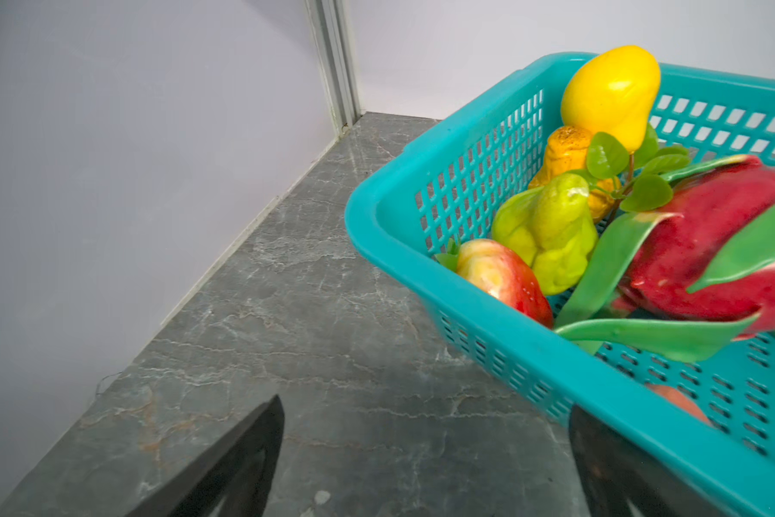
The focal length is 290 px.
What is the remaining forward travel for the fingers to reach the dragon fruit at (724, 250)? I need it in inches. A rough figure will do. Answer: 2in
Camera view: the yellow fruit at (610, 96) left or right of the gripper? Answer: right
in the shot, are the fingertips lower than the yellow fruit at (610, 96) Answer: yes
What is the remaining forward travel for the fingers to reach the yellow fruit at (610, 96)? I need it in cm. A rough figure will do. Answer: 13cm
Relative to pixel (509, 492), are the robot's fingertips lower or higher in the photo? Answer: higher
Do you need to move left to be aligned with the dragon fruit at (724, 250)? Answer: no
